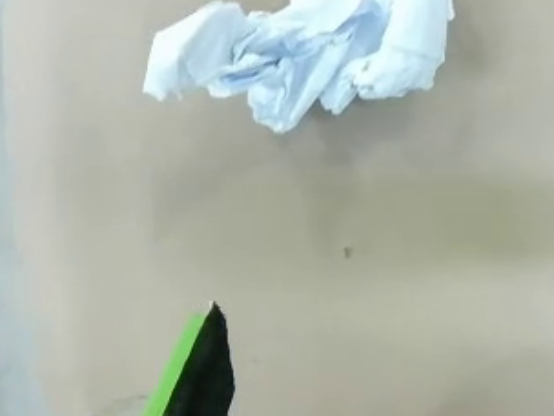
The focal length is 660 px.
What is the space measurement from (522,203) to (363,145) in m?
0.054

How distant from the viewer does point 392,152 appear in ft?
0.670

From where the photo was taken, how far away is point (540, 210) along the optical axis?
19.7 cm

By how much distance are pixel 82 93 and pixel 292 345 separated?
0.378 feet

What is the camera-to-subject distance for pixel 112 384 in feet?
0.849

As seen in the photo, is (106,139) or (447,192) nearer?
(447,192)

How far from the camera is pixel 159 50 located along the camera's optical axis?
0.153m

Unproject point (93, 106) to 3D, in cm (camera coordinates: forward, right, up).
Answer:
(22.6, -6.5, 3.4)

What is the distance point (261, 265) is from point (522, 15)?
4.65 inches

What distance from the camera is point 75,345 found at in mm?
258

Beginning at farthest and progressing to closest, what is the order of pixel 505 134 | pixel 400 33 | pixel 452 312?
pixel 452 312 > pixel 505 134 > pixel 400 33

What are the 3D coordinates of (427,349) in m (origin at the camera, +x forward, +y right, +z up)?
(0.221, 0.051, -0.049)

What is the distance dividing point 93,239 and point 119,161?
0.108 feet

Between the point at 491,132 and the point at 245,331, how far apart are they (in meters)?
0.111

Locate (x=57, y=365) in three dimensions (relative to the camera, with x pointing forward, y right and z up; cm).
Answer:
(26.4, -9.3, -6.6)

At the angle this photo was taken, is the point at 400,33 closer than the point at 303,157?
Yes

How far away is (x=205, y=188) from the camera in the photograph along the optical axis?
22.4cm

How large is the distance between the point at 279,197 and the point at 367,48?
0.200ft

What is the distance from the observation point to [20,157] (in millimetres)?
240

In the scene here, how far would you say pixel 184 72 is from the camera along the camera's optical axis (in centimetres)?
15.7

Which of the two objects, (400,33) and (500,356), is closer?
(400,33)

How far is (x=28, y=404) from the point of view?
147.8 cm

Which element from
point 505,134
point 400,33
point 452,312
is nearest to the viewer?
point 400,33
